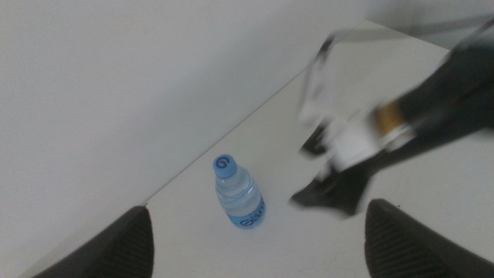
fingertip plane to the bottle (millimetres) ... 353
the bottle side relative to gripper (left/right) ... left
